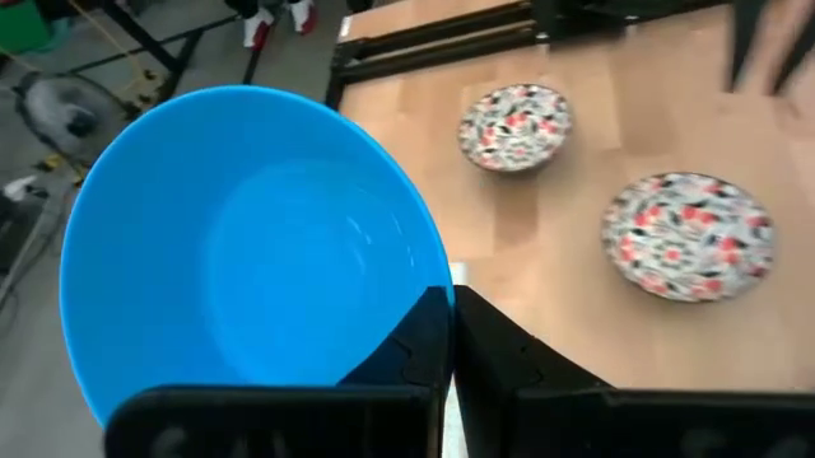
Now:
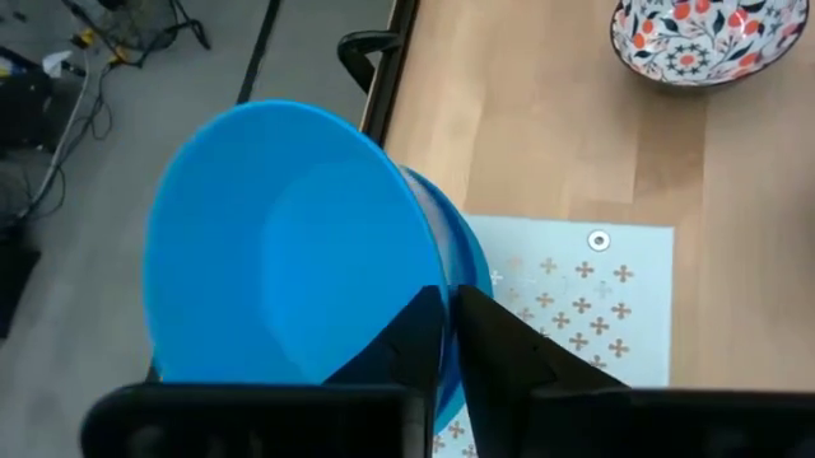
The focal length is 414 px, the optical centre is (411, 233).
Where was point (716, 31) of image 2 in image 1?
[533, 132]
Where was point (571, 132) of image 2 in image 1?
[448, 210]
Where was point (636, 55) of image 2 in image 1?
[484, 151]
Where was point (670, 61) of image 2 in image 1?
[508, 154]
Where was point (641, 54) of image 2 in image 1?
[488, 150]
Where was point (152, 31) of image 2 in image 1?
hidden
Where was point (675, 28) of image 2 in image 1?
[508, 132]
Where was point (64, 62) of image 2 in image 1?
[28, 187]
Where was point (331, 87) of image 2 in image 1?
hidden
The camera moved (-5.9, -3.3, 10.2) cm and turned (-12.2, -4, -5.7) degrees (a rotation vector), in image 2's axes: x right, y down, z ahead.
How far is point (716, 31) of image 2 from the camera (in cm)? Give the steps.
Same point in image 1: (533, 132)
Lens distortion: small
Without the rotation = (533, 132) rotated by (12.2, 4, 5.7) degrees = (591, 44)
Disparity in x = 591 - 716 = -125 px
Pixels from centre = 591 - 411 = 180 px
Depth = (focal length * move right - pixels from centre * move ahead) / disparity = (414 * (-5.9) - 180 * 10.2) / (-125) = (-2442.6 - 1836) / (-125) = -4278.6 / (-125) = 34.2 cm
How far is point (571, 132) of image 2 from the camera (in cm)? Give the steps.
Same point in image 1: (448, 210)
Lens distortion: small
Without the rotation = (448, 210) rotated by (12.2, 4, 5.7) degrees = (486, 124)
Disparity in x = 486 - 571 = -85 px
Pixels from centre = 486 - 411 = 75 px
Depth = (focal length * move right - pixels from centre * move ahead) / disparity = (414 * (-5.9) - 75 * 10.2) / (-85) = (-2442.6 - 765) / (-85) = -3207.6 / (-85) = 37.7 cm
